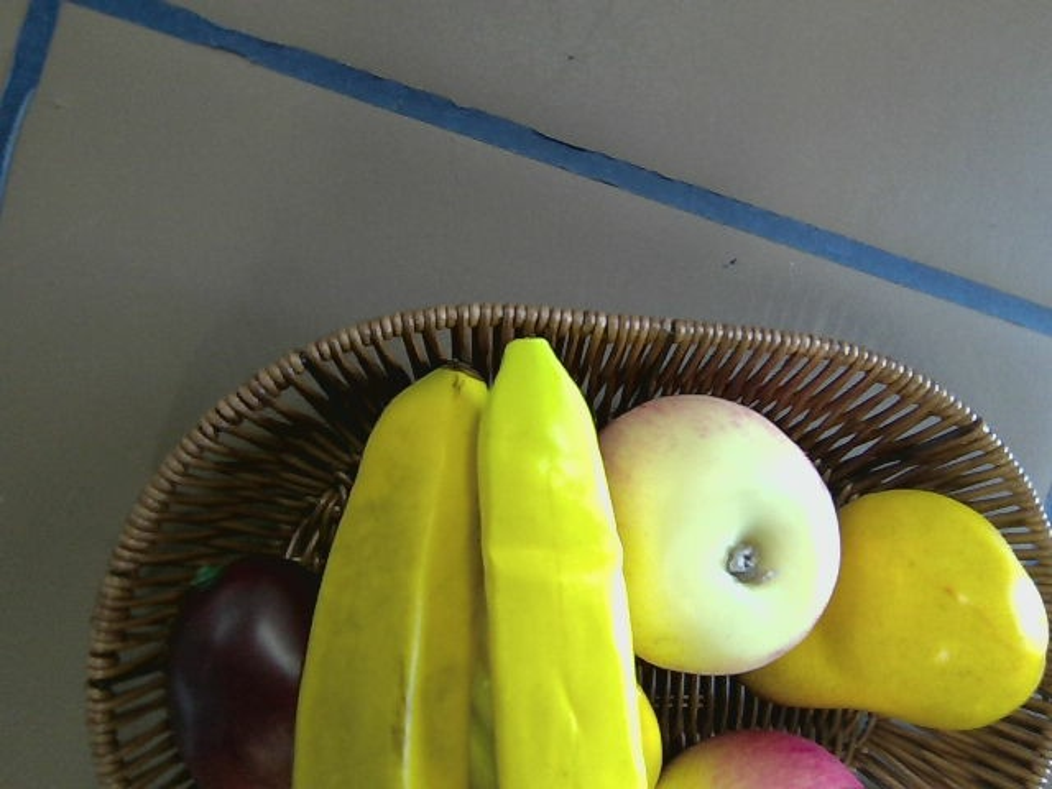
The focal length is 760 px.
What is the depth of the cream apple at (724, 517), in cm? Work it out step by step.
True size: about 7.7 cm
Opposite edges: (704, 395), (750, 670)
Apparent size = sqrt((750 - 704)^2 + (670 - 395)^2) = 279 px
Distance from the camera = focal length * true size / apparent size = 760 * 7.7 / 279 = 21.0 cm
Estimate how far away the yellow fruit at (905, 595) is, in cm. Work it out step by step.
True size: about 6.6 cm
Opposite edges: (887, 713), (922, 492)
Apparent size = sqrt((922 - 887)^2 + (713 - 492)^2) = 224 px
Distance from the camera = focal length * true size / apparent size = 760 * 6.6 / 224 = 22.4 cm
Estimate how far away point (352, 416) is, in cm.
24.0
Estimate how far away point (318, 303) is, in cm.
25.8
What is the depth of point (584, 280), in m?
0.269
